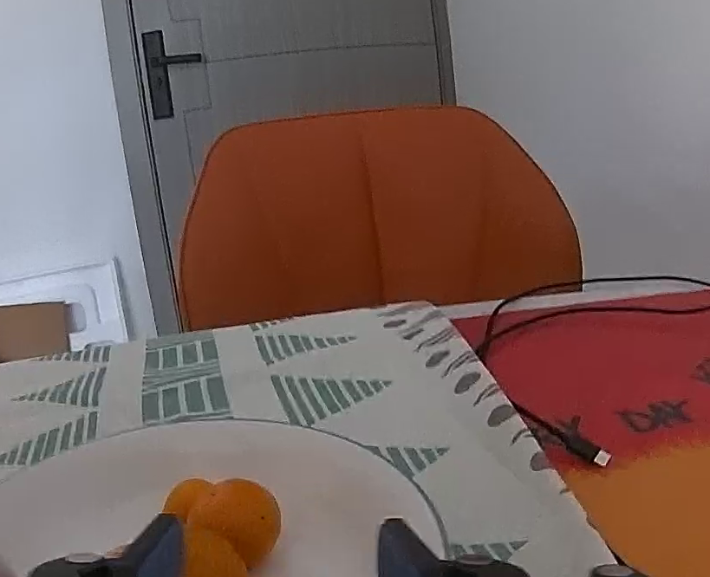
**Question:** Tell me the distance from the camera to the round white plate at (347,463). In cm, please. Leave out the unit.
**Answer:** 26.3

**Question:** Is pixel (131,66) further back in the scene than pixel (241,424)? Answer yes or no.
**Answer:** Yes.

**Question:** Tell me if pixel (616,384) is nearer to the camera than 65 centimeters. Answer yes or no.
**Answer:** Yes.

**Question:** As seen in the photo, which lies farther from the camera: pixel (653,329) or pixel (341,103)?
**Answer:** pixel (341,103)

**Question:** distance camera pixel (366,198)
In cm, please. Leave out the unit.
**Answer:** 80.3

